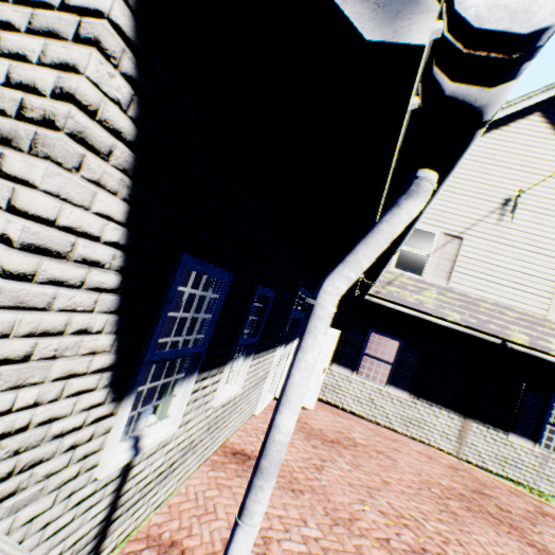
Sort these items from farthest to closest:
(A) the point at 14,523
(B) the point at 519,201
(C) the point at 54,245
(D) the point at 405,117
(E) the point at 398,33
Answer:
(B) the point at 519,201 → (A) the point at 14,523 → (C) the point at 54,245 → (D) the point at 405,117 → (E) the point at 398,33

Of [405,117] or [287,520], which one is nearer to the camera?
[405,117]

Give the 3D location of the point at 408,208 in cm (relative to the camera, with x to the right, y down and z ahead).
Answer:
(57, -30, 151)

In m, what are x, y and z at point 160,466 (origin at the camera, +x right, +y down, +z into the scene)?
(-1.13, 1.82, 3.22)

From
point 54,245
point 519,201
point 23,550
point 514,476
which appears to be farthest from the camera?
point 519,201

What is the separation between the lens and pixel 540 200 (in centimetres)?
1006

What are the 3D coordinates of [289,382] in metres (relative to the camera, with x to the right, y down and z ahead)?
(0.05, 0.47, 1.51)

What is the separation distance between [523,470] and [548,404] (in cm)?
191

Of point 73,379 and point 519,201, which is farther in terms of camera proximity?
point 519,201

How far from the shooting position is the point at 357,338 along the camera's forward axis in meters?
10.5

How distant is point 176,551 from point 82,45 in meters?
3.88

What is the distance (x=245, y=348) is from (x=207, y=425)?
4.19 ft

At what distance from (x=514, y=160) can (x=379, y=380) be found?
904 cm

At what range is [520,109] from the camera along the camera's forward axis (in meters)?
10.2

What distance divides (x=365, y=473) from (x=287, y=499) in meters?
2.38

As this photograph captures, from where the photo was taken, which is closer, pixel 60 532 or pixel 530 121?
pixel 60 532

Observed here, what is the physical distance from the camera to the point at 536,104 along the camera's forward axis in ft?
34.2

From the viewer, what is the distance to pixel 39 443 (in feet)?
5.40

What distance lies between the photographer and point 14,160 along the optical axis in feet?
4.23

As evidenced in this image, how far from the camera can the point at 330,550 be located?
3848 mm

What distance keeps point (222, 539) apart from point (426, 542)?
305cm

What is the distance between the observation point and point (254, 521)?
1467 mm

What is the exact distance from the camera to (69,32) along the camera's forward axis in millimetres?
1317
